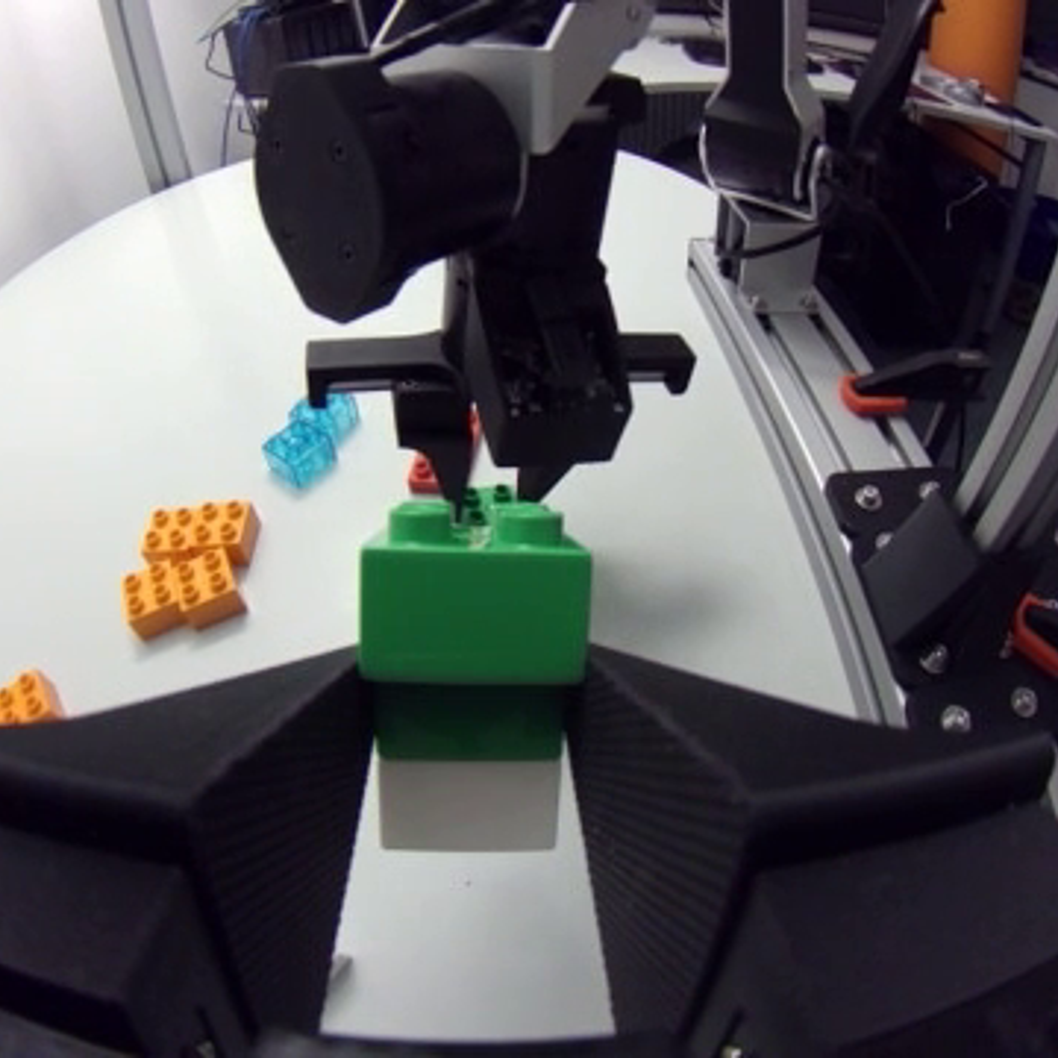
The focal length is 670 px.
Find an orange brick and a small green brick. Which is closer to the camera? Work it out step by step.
Orange brick: pixel (22, 703), depth ~ 27.3 cm
Small green brick: pixel (474, 586), depth ~ 9.8 cm
Compare the depths: 9.8 < 27.3
Closer: small green brick
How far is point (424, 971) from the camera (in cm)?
20.1
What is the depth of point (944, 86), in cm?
116.6
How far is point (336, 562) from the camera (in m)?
0.347
